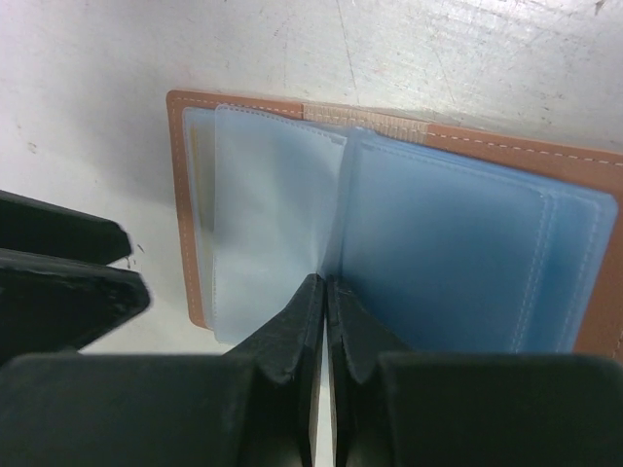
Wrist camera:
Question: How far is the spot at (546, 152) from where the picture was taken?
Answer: 0.101 m

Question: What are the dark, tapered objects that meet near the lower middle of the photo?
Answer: They are the fingers of a gripper.

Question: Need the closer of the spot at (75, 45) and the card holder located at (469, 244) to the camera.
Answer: the card holder located at (469, 244)

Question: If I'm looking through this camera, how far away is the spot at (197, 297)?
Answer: 0.190 m

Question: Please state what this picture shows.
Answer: The picture shows a close view of a blue and brown stitched wallet or card holder, with black gripper fingers in front of it.

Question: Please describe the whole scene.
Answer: An open wallet or card holder with light blue panels, brown edges and visible stitching lies on a pale, speckled surface. Black gripper fingers extend over it from the bottom of the view, and further dark parts appear at the left edge.

